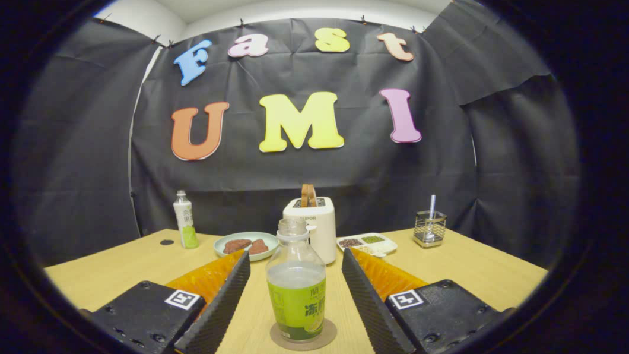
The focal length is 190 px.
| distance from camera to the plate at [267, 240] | 22.0 inches |
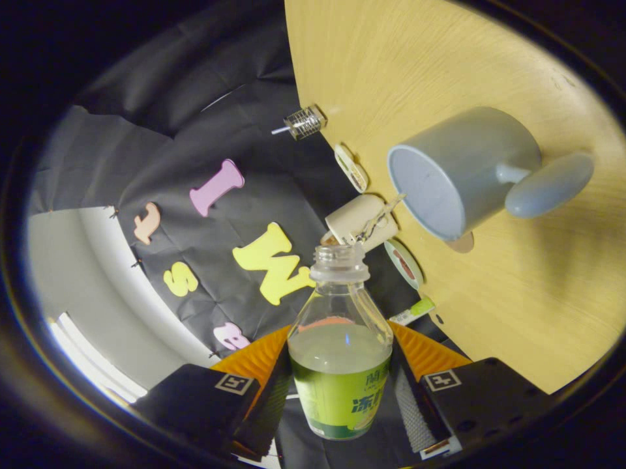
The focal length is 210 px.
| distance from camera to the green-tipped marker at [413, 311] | 23.0 inches |
